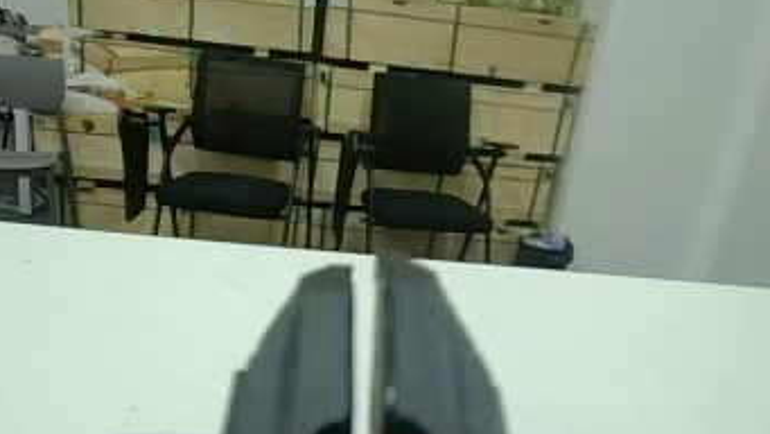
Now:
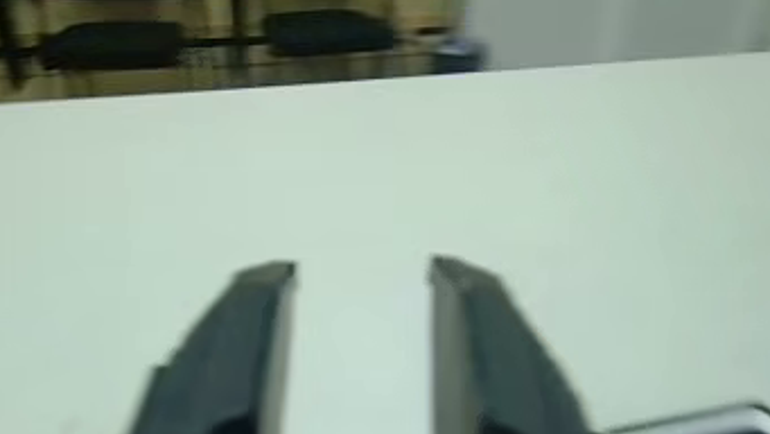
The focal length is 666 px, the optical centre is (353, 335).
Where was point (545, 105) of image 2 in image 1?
[667, 316]
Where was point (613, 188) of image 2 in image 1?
[762, 423]
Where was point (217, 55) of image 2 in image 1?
[316, 216]
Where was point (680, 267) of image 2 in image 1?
out of view
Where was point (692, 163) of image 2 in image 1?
out of view
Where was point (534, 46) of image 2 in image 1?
[619, 253]
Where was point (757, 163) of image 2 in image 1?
out of view
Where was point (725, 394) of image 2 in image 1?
out of view
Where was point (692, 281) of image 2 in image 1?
out of view
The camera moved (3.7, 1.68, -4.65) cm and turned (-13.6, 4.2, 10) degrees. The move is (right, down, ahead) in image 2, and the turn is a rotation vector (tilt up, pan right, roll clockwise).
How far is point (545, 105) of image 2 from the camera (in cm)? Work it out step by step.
Same point in image 1: (667, 316)
Lens distortion: small
Corrected for the turn = (667, 316) rotated by (13.6, -4.2, -10) degrees = (600, 106)
Shift in x = 600 - 545 = 55 px
Pixels from centre = 600 - 353 = 247 px
Depth = (focal length × move right - pixels from centre × move ahead) / shift = (666 × 3.7 - 247 × (-4.65)) / 55 = (2464.2 - (-1148.55)) / 55 = 3612.75 / 55 = 65.7 cm
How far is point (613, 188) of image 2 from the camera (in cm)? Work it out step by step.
Same point in image 1: (762, 423)
Lens distortion: small
Corrected for the turn = (762, 423) rotated by (13.6, -4.2, -10) degrees = (696, 198)
Shift in x = 696 - 613 = 83 px
Pixels from centre = 696 - 353 = 343 px
Depth = (focal length × move right - pixels from centre × move ahead) / shift = (666 × 3.7 - 343 × (-4.65)) / 83 = (2464.2 - (-1594.95)) / 83 = 4059.15 / 83 = 48.9 cm
